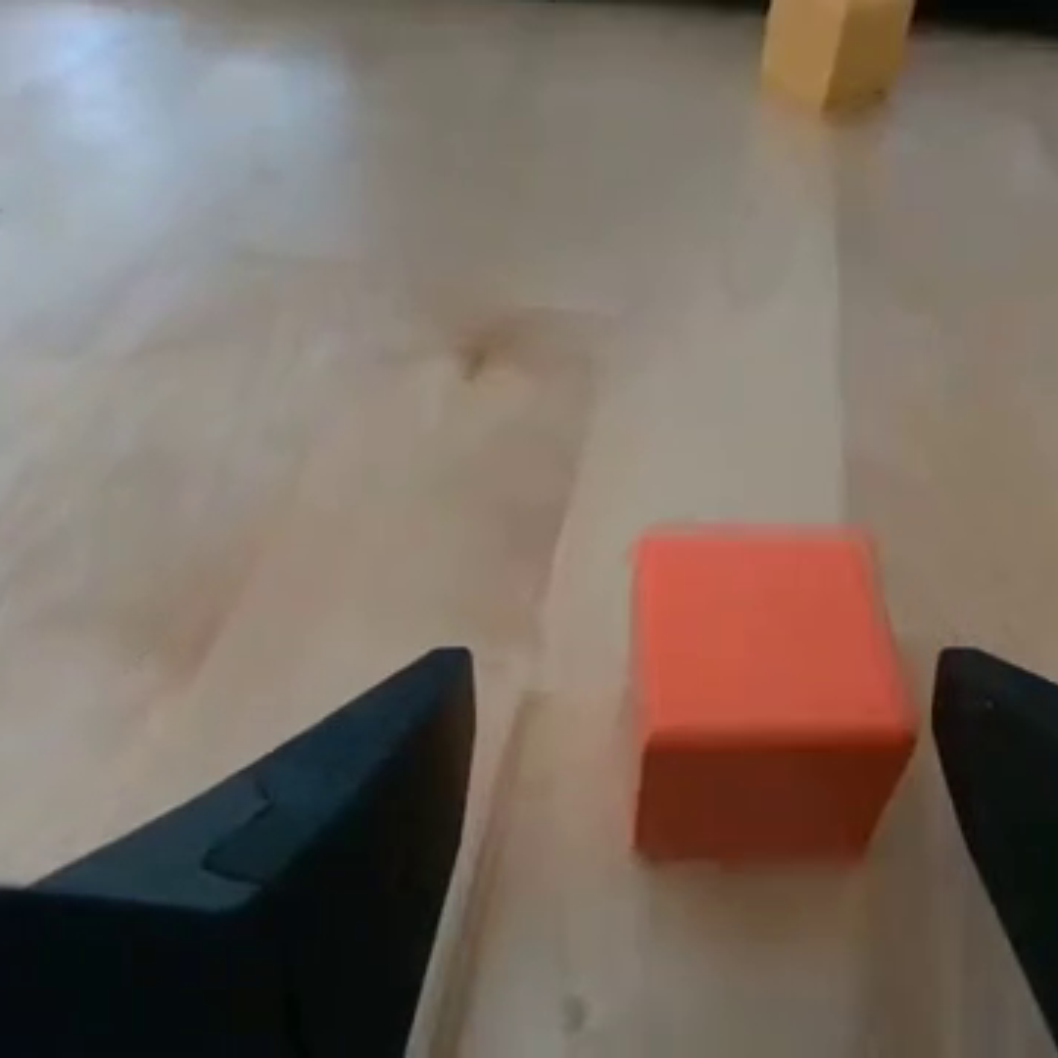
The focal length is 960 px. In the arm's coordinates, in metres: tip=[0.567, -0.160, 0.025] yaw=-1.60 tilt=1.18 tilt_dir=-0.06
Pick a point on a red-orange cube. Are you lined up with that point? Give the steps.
Red-orange cube: pixel (765, 695)
Where the gripper would land if lowered vertically: (698, 704)
Gap right in the image ≈ 0.005 m
Gap up in the image ≈ -0.009 m
Image right, in the arm's axes = (cos(yaw), sin(yaw)) = (cos(-1.60), sin(-1.60)) = (-0.029, -1.000)
Image up, in the arm's axes = (-sin(yaw), cos(yaw)) = (1.000, -0.029)
Move = gap right · image right + gap up · image up = 0.005 · (-0.029, -1.000) + (-0.009) · (1.000, -0.029) = (-0.009, -0.005) m
Target = tip + move = (0.567, -0.160) + (-0.009, -0.005) = (0.558, -0.165) m
Distance to move = √((-0.009)² + (-0.005)²) = 0.010 m
Lined up (within 0.02 m)? 0.010 < 0.02, so yes
